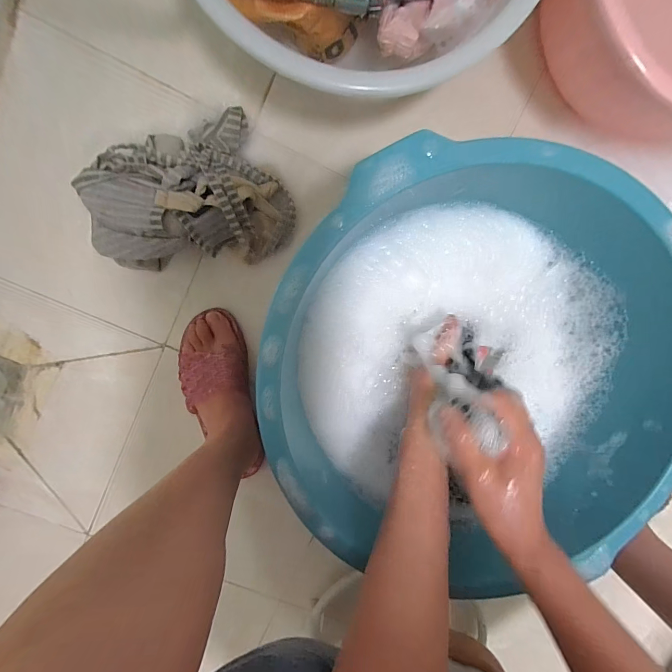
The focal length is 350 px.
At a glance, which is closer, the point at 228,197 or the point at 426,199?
the point at 426,199

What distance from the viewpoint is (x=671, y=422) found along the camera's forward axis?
31.9 centimetres

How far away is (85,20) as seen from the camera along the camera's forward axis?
1.305 ft

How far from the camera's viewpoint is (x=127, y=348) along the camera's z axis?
0.459m

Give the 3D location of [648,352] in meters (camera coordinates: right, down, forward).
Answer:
(0.306, 0.017, 0.338)

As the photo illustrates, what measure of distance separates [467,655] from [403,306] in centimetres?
44.0

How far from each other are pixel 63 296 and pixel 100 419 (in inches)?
6.66

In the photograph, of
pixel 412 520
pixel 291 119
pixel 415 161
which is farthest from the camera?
pixel 291 119

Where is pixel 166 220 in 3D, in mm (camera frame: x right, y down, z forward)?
(-182, -124, 370)

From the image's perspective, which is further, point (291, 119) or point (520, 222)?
point (291, 119)

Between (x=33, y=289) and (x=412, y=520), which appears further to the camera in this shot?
(x=33, y=289)

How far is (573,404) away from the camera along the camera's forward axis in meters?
0.407

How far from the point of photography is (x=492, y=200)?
0.345m

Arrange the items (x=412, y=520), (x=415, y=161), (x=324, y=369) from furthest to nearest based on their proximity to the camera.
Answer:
(x=324, y=369) → (x=412, y=520) → (x=415, y=161)

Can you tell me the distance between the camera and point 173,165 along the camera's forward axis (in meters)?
0.358

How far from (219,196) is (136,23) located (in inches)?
9.12

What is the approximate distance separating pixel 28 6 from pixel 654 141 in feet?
2.458

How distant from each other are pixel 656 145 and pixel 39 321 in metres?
0.808

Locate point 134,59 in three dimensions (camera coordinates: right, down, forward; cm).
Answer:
(-23.5, -32.3, 40.4)

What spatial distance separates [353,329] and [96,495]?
433mm

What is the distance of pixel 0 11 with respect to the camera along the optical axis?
372 mm

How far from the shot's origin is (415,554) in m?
0.267

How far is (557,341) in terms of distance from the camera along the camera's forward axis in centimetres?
41.0
